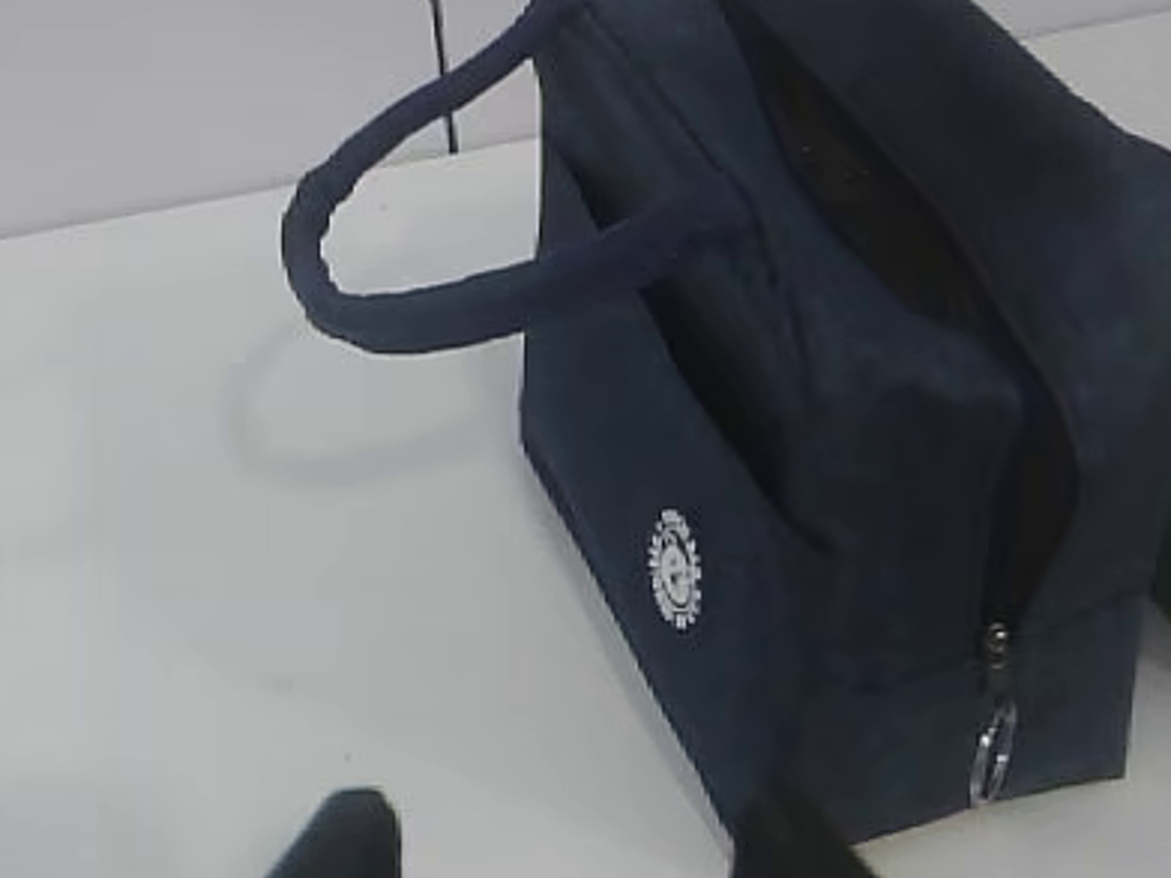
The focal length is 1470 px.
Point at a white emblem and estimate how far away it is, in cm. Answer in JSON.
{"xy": [669, 552], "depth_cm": 43.1}
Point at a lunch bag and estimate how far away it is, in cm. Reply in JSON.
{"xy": [864, 301], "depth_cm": 34.2}
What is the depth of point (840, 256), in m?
0.35
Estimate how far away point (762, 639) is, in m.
0.39
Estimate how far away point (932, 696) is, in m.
0.38
